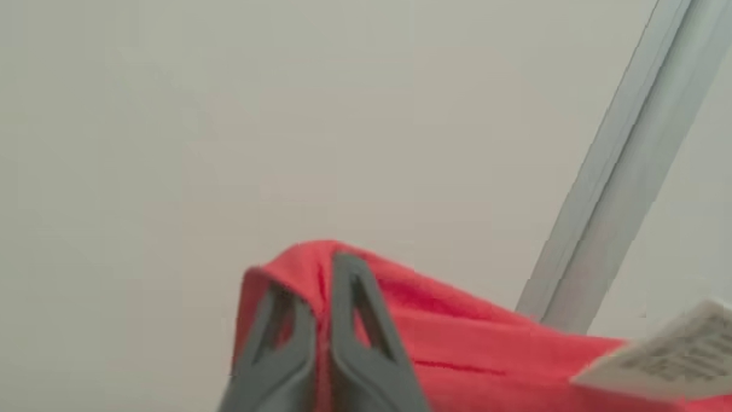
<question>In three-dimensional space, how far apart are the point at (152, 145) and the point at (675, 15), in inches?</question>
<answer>About 15.4 in.</answer>
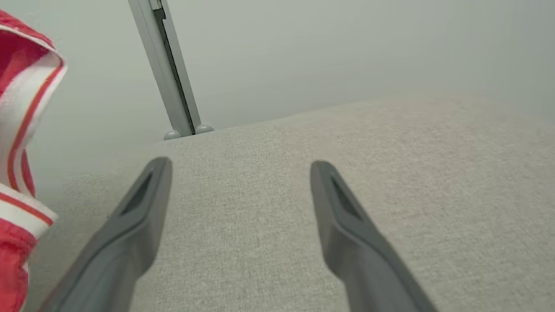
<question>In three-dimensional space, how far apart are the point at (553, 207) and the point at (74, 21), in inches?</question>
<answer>About 28.7 in.</answer>
